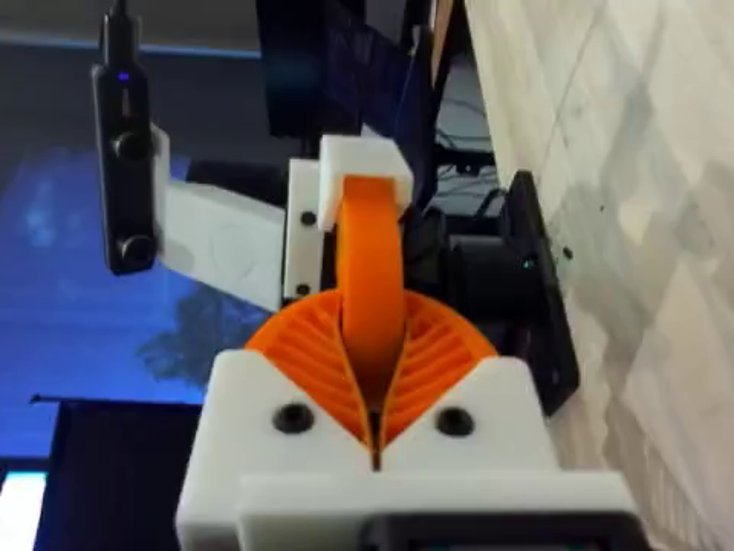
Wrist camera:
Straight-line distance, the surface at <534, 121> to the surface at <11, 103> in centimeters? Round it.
339 centimeters

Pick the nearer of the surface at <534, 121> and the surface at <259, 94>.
the surface at <534, 121>

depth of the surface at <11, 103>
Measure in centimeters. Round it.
302 centimeters

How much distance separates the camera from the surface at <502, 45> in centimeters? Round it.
58 centimeters

